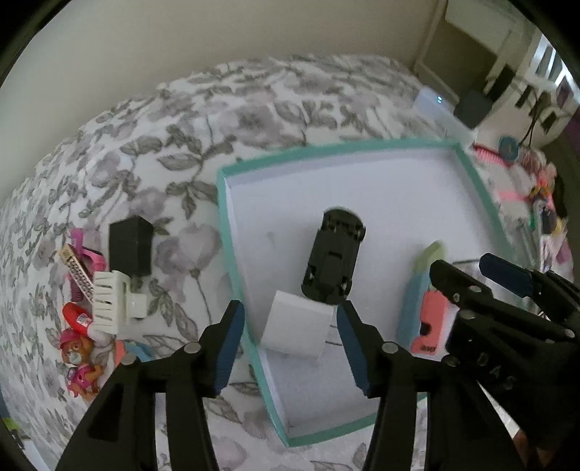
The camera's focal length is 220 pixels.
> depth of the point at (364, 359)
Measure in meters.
0.069 meters
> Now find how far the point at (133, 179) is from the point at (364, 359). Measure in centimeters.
27.7 centimeters
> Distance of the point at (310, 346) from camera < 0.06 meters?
No
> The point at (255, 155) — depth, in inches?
8.4 inches
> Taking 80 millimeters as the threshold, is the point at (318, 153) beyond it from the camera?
Yes
